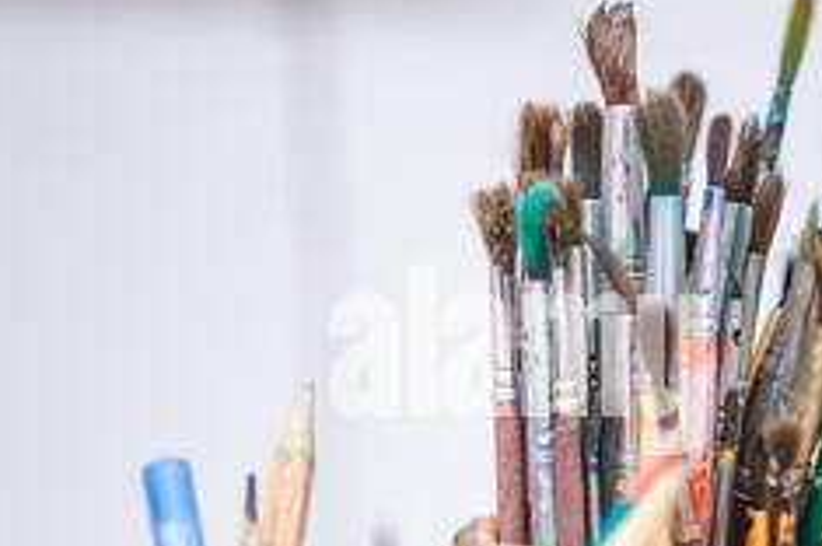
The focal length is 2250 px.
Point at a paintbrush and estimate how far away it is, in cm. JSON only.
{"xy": [617, 211], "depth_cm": 52.2}
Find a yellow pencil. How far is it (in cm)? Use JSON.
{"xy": [288, 516], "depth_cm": 47.9}
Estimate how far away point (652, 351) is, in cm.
49.5
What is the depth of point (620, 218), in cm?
52.2
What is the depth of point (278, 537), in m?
0.479
